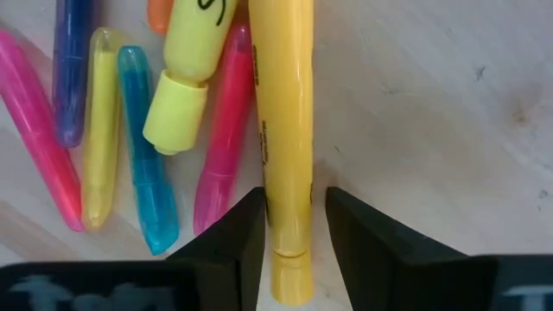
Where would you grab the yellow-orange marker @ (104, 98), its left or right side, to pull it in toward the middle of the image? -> right
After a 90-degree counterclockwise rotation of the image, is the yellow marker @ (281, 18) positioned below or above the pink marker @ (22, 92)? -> above
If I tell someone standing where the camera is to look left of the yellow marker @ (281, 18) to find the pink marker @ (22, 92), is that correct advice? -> yes
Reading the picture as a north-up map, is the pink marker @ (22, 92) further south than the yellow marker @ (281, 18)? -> yes
